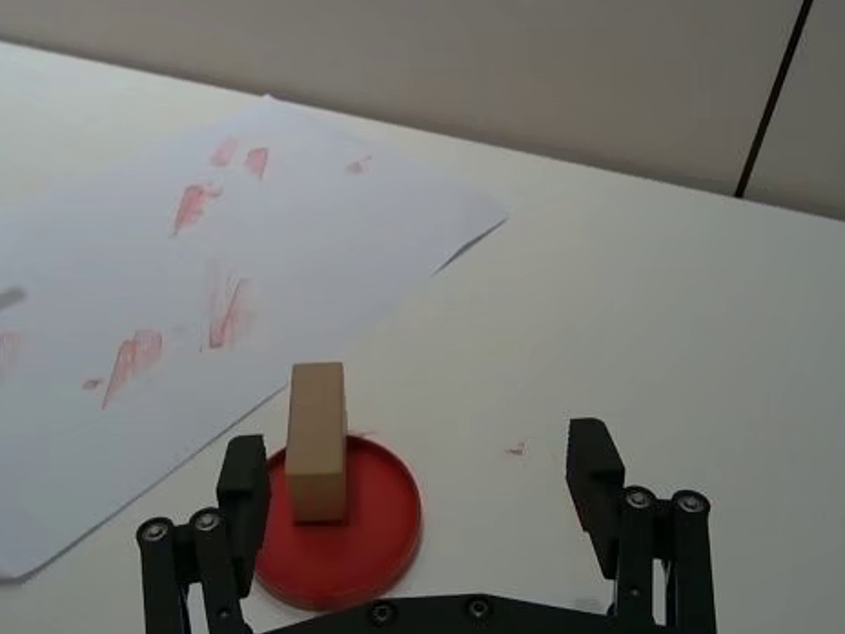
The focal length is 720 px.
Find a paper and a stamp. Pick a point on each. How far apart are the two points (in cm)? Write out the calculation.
Paper: at (57, 376), depth ≈ 30.8 cm
Stamp: at (314, 438), depth ≈ 23.8 cm
Gap across the image ≈ 12.0 cm
Depth gap = 30.8 - 23.8 = 7.0 cm
Straight-line distance = √(gap across the image² + depth gap²) = √(12.0² + 7.0²) = 13.9 cm
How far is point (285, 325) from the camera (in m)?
0.336
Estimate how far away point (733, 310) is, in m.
0.350
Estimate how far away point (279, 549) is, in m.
0.240
